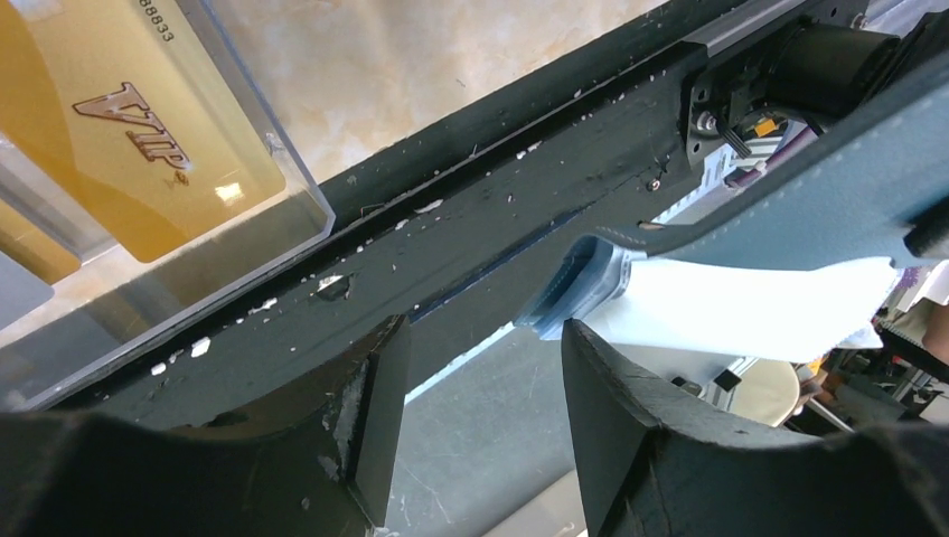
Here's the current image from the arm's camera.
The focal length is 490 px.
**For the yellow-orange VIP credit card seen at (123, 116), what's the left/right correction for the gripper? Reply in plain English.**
The sideways correction needed to align the end effector with the yellow-orange VIP credit card seen at (123, 116) is 10.2 centimeters to the left.

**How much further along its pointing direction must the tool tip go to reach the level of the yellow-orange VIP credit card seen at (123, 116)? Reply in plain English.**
Along the tool axis, the yellow-orange VIP credit card seen at (123, 116) sits beyond the tool tip by 3.9 centimeters.

